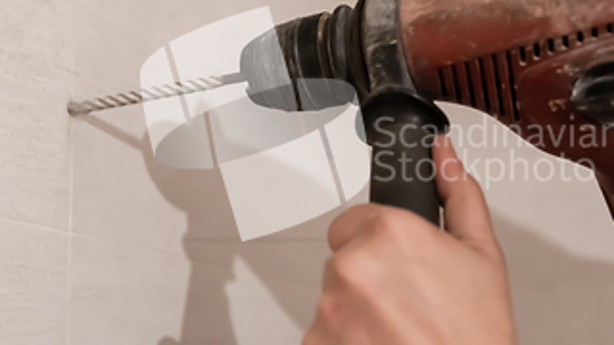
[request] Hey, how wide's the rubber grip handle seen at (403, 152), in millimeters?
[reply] Just about 42 mm.
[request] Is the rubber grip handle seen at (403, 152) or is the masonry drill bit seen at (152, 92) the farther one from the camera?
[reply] The masonry drill bit sits farther back.
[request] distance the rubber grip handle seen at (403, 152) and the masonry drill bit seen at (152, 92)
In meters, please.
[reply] Estimated: 0.194 m.
